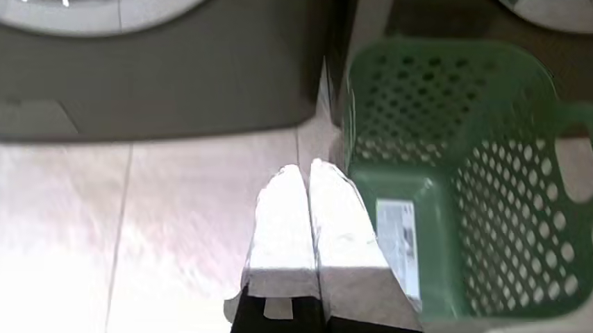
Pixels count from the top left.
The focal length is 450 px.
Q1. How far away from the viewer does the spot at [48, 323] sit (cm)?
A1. Looks like 71 centimeters.

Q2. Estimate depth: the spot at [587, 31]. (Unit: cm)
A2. The depth is 66 centimeters.

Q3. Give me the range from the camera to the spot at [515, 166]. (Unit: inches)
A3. Maybe 26 inches.

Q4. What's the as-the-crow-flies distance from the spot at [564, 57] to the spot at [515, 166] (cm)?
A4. Around 20 centimeters, point to point.

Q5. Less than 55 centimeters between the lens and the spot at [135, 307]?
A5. No

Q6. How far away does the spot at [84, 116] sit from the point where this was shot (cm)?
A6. Looks like 80 centimeters.

